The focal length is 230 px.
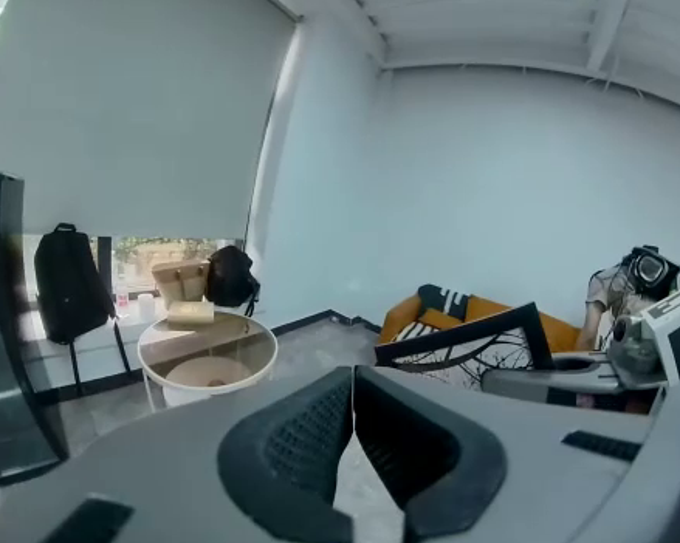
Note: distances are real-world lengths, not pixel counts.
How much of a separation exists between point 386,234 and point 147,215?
1933 mm

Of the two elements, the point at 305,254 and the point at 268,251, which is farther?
the point at 305,254

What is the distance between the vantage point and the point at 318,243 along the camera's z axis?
2.08 meters

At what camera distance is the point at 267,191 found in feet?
5.13

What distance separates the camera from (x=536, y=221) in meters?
1.55

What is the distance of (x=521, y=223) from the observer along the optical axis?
1.62 meters

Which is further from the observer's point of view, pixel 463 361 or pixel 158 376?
pixel 158 376

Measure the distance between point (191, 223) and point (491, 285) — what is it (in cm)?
232.5

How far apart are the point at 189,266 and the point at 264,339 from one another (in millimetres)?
627

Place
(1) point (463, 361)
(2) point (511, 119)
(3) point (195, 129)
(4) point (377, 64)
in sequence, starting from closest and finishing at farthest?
(1) point (463, 361), (3) point (195, 129), (2) point (511, 119), (4) point (377, 64)

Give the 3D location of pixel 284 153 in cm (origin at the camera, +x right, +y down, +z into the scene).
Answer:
(-39.2, -80.7, 147.9)

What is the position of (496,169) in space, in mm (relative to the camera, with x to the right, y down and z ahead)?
(1358, -873, 1676)

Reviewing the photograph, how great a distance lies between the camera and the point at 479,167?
5.741 ft

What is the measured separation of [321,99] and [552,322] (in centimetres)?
250.6

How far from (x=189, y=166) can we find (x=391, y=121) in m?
1.94

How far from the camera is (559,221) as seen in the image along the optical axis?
4.759 feet

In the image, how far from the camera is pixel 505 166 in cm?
163.2

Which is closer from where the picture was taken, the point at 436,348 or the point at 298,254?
the point at 436,348

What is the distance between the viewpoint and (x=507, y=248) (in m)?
1.70

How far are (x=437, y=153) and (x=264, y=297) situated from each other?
198.1cm

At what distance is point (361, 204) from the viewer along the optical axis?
2356 mm

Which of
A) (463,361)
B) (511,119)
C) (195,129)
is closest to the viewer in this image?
(463,361)

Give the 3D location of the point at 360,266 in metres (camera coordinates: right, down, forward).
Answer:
(0.209, -0.048, 2.431)
